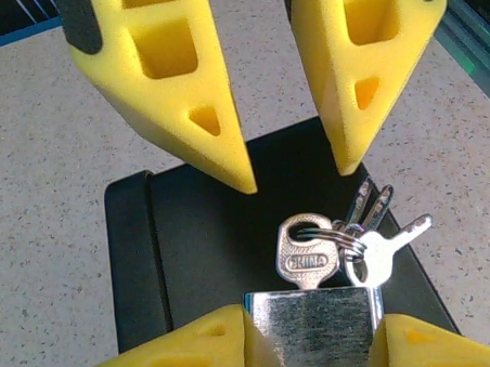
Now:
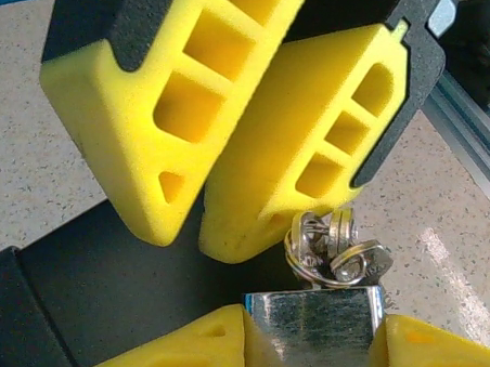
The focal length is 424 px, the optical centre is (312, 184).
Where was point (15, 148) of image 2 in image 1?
[82, 163]
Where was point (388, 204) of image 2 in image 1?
[455, 201]
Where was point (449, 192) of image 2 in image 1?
out of view
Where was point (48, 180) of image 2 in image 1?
hidden
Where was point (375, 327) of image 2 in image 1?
on the gripper
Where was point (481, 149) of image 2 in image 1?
out of view
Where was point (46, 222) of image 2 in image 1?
hidden
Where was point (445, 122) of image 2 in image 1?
out of view
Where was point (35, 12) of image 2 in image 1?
hidden
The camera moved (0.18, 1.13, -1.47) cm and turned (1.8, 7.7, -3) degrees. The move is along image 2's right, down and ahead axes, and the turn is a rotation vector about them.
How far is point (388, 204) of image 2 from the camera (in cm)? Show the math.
In image 1: (455, 201)
Lens distortion: small
With the camera's turn undone = (455, 201) rotated by (-1.8, -7.7, 3) degrees = (393, 219)
Shift in y = 219 - 204 = 15 px
Pixels from centre = 219 - 184 = 35 px
Depth = (focal length * move down - pixels from centre * move ahead) / shift = (424 * 1.13 - 35 * (-1.47)) / 15 = (479.12 - (-51.45)) / 15 = 530.57 / 15 = 35.4 cm
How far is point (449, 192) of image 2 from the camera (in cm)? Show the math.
In image 1: out of view, so can't triangulate
Estimated depth: about 35.0 cm
